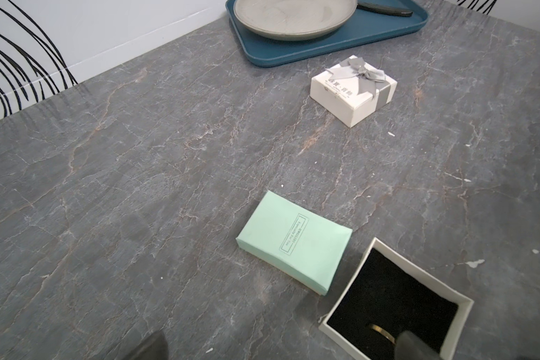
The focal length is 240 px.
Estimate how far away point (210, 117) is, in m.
0.306
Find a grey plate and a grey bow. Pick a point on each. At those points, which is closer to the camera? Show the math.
Grey plate: pixel (295, 10), depth ≈ 40.9 cm
Grey bow: pixel (369, 74), depth ≈ 29.0 cm
Depths: 29.0 < 40.9
Closer to the camera: grey bow
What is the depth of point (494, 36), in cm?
37.2
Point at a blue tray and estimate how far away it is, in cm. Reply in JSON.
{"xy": [368, 36], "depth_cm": 36.2}
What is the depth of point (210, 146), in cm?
28.1
